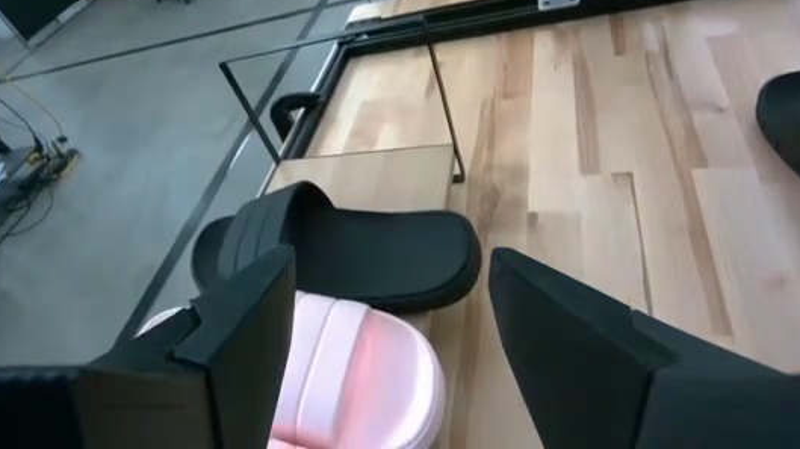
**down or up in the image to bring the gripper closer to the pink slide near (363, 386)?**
down

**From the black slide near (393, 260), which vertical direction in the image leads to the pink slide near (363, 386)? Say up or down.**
down

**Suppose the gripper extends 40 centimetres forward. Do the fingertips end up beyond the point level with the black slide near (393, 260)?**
yes

